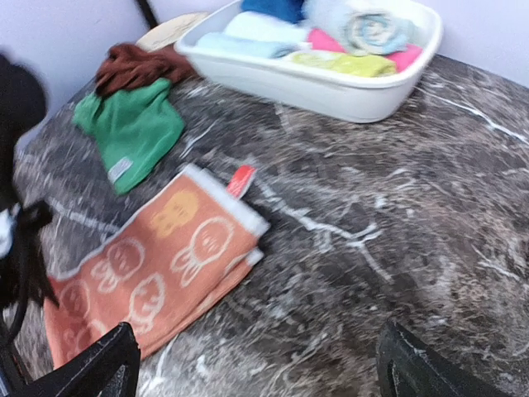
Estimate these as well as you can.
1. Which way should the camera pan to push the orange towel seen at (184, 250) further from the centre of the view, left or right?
right
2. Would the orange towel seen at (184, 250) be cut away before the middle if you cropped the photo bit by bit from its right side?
no
